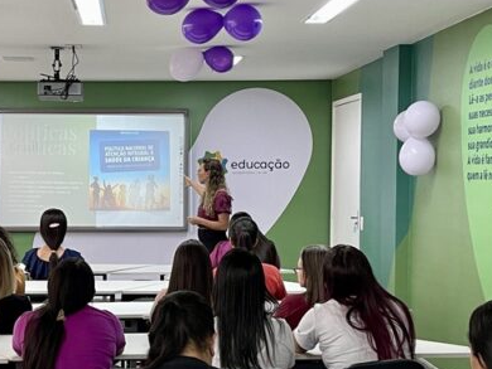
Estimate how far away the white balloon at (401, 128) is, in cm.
658.2
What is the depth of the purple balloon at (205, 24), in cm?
502.3
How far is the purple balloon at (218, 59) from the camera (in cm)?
641.0
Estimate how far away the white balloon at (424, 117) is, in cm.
623.8
